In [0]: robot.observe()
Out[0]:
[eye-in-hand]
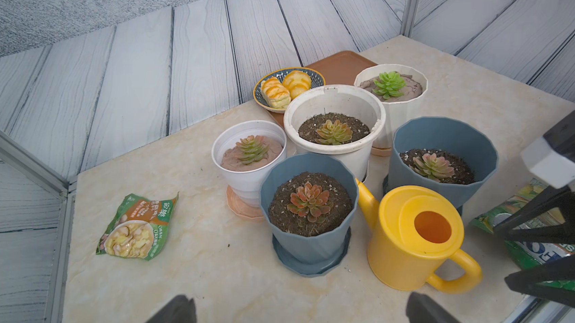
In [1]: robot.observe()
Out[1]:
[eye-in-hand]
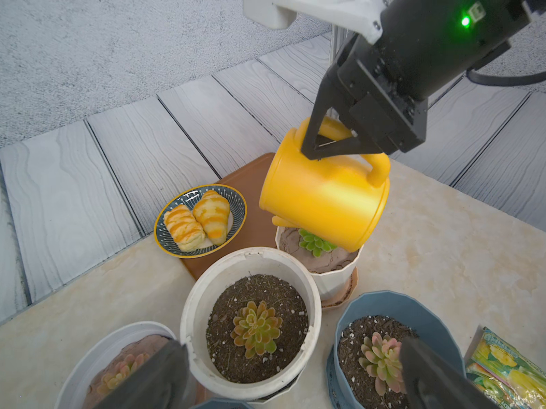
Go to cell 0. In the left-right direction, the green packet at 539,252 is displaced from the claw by 14.0 inches to the right.
